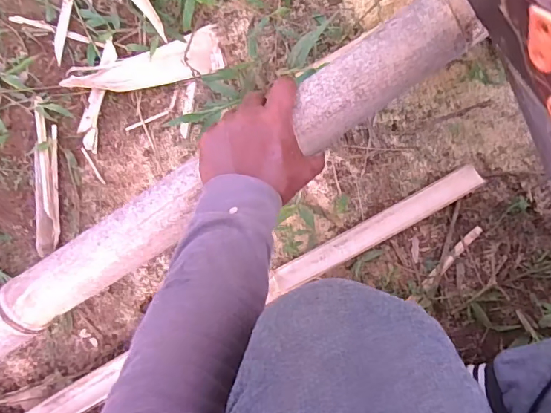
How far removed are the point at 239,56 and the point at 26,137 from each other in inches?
13.30

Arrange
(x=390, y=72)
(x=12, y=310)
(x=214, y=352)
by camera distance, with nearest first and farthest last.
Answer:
(x=214, y=352) < (x=390, y=72) < (x=12, y=310)

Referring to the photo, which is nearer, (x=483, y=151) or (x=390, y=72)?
(x=390, y=72)

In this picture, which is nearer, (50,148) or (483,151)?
(483,151)

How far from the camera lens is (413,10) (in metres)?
0.418

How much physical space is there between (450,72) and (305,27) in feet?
0.655

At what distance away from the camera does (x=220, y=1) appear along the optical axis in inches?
25.51

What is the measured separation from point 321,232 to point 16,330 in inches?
14.71

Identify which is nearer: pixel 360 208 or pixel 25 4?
pixel 360 208

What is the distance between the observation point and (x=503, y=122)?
57.5 cm

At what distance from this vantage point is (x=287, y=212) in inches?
23.65

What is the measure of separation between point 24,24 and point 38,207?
27.3 centimetres

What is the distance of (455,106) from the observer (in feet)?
1.930

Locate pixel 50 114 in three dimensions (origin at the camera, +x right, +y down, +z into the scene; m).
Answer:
(-0.323, -0.132, 0.661)

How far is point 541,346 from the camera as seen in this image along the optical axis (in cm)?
44.0

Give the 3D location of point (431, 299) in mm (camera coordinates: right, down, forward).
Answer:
(190, 114, 562)

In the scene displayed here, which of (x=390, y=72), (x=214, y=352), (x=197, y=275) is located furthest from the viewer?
(x=390, y=72)

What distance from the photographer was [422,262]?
57.4 centimetres

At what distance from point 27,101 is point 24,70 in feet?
0.151

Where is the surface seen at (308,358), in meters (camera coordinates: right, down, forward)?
(0.016, 0.073, 0.221)

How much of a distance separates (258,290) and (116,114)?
0.429m

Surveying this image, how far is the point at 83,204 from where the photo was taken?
661mm

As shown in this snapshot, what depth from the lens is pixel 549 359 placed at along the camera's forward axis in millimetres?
425
